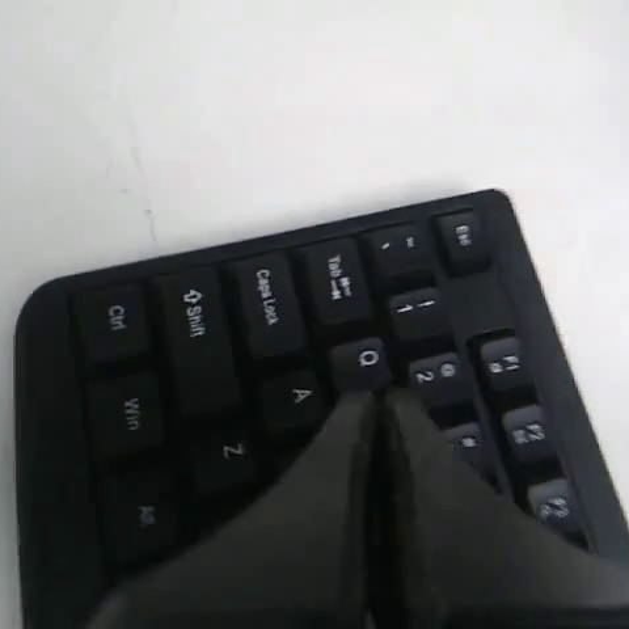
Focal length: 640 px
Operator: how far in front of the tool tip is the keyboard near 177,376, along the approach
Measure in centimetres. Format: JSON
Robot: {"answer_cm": 4.1}
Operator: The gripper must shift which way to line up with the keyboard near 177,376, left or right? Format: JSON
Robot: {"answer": "left"}
